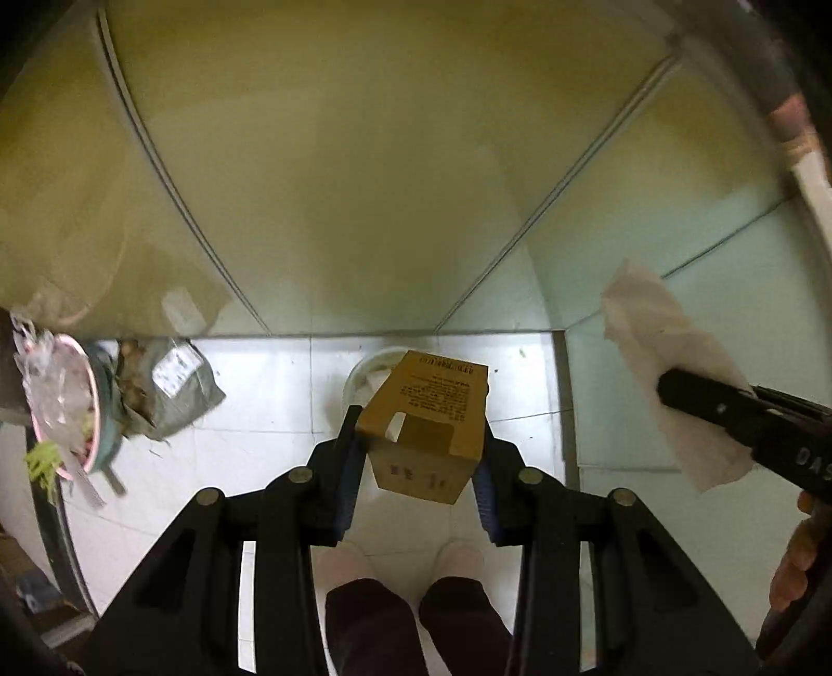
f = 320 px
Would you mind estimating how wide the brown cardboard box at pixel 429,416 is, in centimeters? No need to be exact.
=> 4 centimeters
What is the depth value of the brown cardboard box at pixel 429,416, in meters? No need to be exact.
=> 0.10 meters
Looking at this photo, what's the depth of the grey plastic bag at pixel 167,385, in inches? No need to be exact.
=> 20 inches
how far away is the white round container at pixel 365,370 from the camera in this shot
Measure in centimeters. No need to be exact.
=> 56 centimeters
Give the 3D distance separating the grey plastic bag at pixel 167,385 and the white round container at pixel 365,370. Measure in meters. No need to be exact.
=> 0.43 meters
